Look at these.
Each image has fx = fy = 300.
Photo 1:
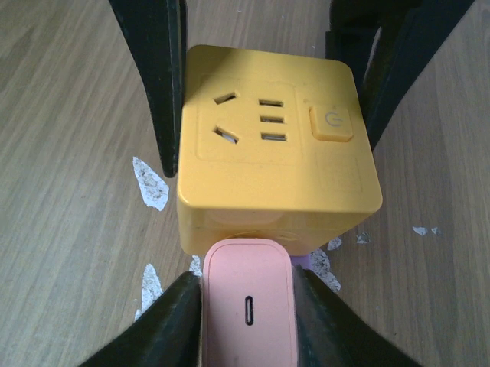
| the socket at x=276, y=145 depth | 0.088 metres |
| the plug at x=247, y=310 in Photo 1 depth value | 0.085 metres |
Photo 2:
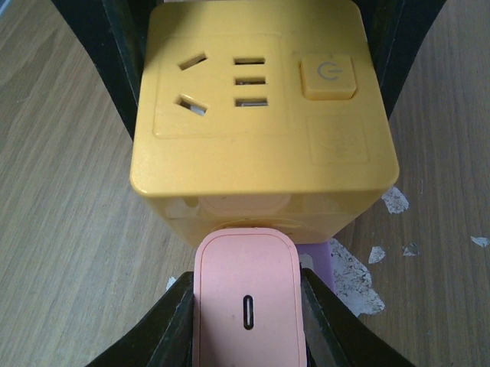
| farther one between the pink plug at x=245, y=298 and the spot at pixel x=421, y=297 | The spot at pixel x=421, y=297 |
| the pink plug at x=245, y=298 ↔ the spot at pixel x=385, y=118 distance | 0.055 metres |
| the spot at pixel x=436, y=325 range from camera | 0.142 metres |
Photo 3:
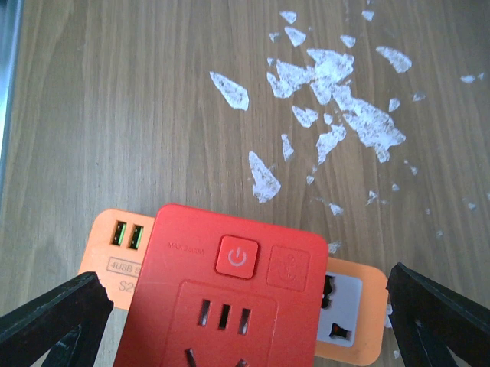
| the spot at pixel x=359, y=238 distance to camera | 0.187 metres |
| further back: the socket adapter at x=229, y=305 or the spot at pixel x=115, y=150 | The spot at pixel x=115, y=150 |
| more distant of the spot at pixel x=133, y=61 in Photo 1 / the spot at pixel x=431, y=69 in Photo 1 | The spot at pixel x=431, y=69 in Photo 1 |
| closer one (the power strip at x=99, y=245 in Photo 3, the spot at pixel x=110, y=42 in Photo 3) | The power strip at x=99, y=245 in Photo 3 |
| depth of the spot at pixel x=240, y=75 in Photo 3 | 0.209 metres |
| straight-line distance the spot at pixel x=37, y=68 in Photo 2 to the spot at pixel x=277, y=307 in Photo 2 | 0.212 metres |
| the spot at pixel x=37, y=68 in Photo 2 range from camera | 0.191 metres |
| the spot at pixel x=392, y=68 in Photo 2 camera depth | 0.074 metres |
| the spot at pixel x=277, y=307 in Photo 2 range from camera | 0.074 metres |
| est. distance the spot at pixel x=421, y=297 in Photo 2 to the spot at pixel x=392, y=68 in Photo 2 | 0.123 metres |
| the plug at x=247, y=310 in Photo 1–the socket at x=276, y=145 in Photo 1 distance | 0.048 metres |
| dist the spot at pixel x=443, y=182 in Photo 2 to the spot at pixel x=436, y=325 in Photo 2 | 0.077 metres |
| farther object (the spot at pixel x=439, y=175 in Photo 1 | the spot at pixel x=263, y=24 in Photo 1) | The spot at pixel x=263, y=24 in Photo 1 |
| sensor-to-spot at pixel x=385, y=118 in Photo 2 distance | 0.068 metres |
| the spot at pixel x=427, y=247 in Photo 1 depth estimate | 0.182 metres |
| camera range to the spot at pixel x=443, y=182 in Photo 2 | 0.170 metres |
